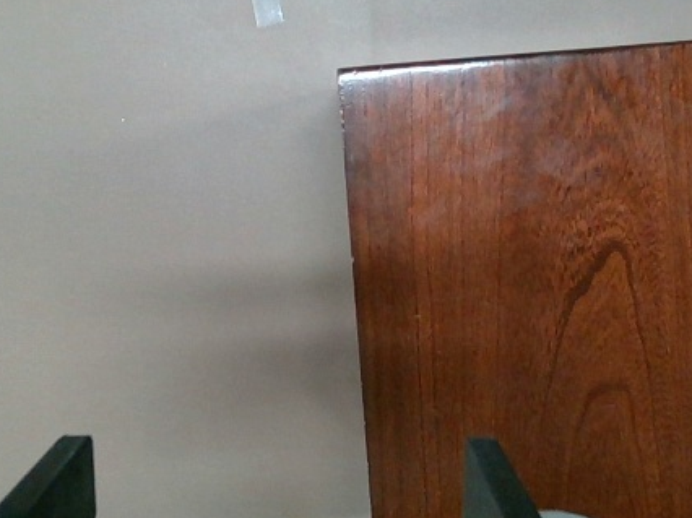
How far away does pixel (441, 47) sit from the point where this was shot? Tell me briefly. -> Close to 55.3 cm.
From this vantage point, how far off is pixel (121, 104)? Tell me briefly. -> Close to 55.9 cm.
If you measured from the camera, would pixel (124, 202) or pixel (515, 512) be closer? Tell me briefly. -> Pixel (515, 512) is closest.
